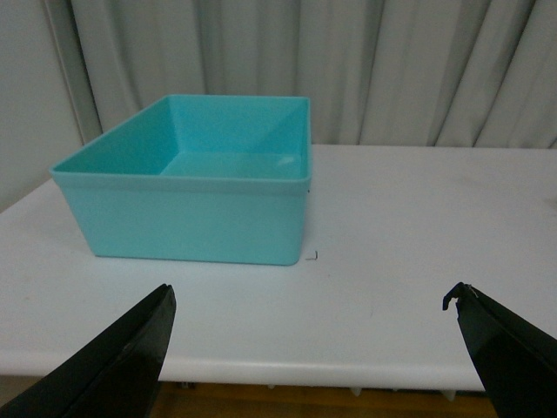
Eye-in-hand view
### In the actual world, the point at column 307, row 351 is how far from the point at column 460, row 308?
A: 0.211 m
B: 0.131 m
A: 0.211 m

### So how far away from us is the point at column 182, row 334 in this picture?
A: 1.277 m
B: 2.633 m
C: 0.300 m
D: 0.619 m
C: 0.300 m

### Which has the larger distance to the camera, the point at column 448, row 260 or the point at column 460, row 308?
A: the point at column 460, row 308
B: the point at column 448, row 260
B: the point at column 448, row 260

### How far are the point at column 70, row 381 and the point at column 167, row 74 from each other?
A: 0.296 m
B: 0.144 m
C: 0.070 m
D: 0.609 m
D: 0.609 m

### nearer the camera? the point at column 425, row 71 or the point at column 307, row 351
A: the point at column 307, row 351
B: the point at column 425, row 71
A: the point at column 307, row 351

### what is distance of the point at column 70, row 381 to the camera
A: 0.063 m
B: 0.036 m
A: 0.063 m

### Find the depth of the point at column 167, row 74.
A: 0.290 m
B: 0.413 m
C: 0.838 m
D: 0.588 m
D: 0.588 m

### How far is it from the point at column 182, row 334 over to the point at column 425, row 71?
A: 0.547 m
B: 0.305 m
A: 0.547 m

